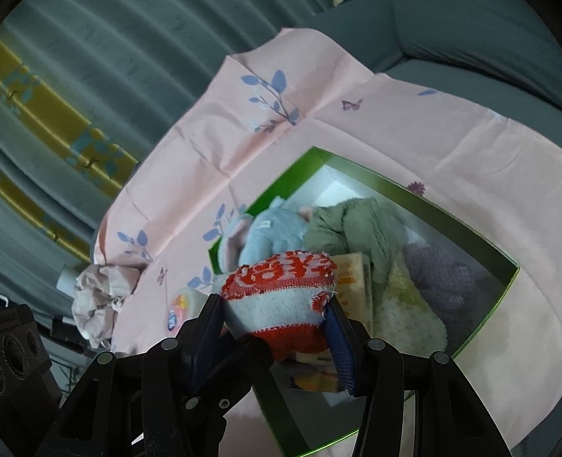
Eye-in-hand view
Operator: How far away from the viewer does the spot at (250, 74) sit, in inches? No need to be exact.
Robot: 19
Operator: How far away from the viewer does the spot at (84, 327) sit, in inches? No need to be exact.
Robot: 20
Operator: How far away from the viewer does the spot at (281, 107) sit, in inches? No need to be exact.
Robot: 20
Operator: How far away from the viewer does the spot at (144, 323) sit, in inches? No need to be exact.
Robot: 18
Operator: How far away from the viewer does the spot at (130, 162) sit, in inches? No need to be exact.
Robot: 36
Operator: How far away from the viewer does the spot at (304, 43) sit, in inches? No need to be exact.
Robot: 18
